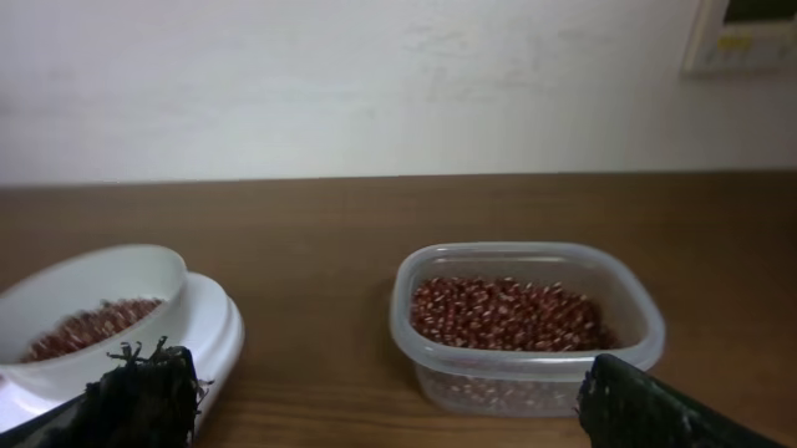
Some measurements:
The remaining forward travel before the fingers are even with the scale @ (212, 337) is 6 in.
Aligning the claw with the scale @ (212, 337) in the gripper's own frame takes 5 in to the left and 5 in down.
